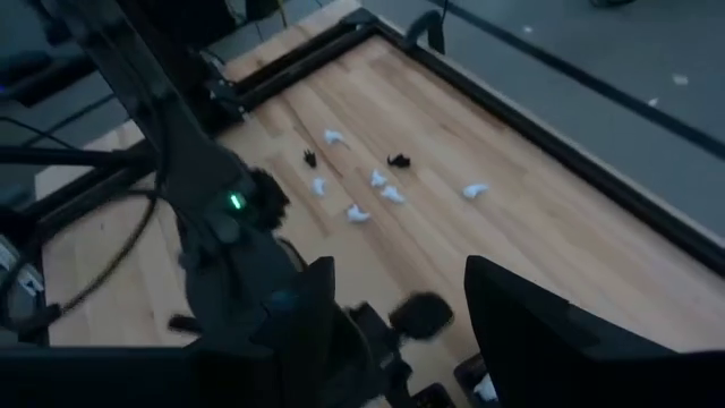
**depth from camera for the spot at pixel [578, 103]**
~162.1 centimetres

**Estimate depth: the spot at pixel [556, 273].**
~42.5 centimetres

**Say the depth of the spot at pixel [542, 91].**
~170.5 centimetres

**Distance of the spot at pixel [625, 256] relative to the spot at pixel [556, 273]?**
~8.0 centimetres

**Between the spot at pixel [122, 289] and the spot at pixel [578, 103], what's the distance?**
~178.6 centimetres

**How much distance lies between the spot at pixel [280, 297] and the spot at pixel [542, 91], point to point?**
~191.3 centimetres

